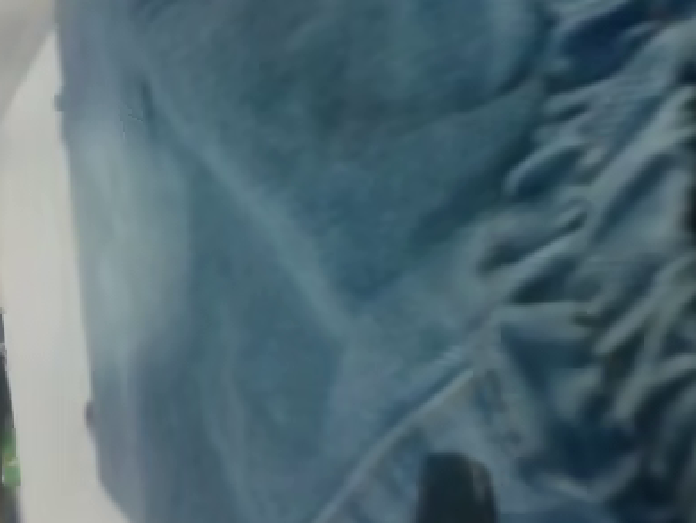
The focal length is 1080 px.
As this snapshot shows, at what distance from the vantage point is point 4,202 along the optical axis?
879 millimetres

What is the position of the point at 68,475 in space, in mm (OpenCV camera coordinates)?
(-181, 139, 711)

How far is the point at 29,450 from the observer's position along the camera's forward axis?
33.39 inches

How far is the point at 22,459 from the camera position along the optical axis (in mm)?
880

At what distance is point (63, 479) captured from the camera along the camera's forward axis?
0.725 m

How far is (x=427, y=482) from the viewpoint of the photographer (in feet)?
0.385

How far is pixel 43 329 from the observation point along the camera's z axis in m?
0.752

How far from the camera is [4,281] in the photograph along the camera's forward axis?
0.908 metres

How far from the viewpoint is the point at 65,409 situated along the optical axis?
2.316ft

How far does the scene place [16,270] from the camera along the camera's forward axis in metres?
0.849
